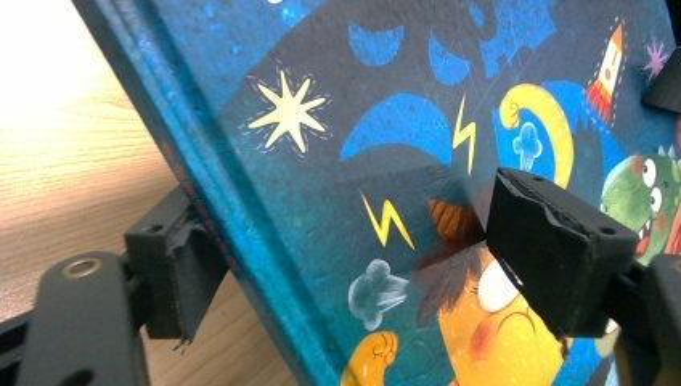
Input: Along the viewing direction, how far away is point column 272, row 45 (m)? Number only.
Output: 0.079
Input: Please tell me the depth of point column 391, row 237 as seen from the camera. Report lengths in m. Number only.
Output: 0.097
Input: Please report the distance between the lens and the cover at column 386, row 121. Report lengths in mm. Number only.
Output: 94
